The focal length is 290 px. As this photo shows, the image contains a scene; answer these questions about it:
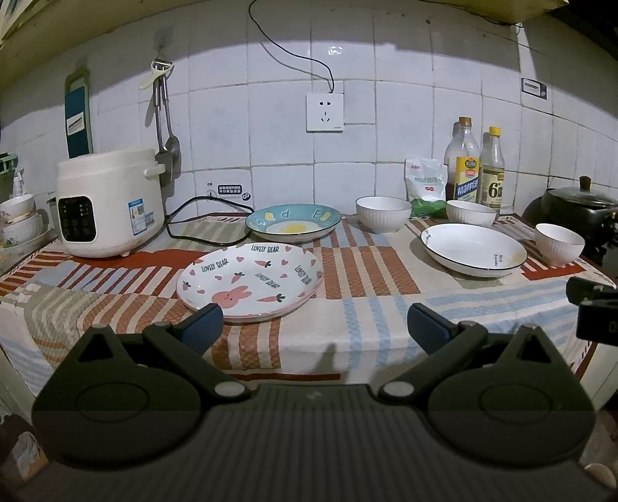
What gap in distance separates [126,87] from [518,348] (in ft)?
2.846

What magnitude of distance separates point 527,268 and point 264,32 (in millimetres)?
747

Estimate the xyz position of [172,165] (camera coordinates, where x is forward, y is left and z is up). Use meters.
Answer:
(0.624, 0.335, 0.173)

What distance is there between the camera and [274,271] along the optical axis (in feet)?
1.406

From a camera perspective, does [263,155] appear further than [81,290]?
Yes

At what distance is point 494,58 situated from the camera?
1.823 feet

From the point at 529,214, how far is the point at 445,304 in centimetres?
61.8

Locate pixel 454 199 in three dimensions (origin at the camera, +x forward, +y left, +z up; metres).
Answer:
(0.642, -0.352, 0.094)

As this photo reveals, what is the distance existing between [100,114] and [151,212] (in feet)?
1.282

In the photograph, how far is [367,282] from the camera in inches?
16.01

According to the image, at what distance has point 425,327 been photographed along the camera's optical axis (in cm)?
11.3

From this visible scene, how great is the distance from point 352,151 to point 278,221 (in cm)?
24.3

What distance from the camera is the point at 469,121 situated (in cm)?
58.7

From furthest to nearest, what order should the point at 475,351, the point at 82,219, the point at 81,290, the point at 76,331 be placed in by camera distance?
the point at 82,219, the point at 81,290, the point at 76,331, the point at 475,351

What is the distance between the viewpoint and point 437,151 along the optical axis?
0.660 m

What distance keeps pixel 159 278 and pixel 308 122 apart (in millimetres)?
461

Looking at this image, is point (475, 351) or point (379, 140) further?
point (379, 140)

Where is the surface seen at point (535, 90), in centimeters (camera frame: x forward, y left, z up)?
(57.6, -66.8, 43.9)

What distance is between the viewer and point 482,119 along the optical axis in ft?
2.044

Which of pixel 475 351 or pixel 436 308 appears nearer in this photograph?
pixel 475 351

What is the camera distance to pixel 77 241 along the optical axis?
42.4cm

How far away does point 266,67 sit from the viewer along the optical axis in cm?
58.3

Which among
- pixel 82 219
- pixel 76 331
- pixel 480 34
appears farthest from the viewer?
pixel 480 34
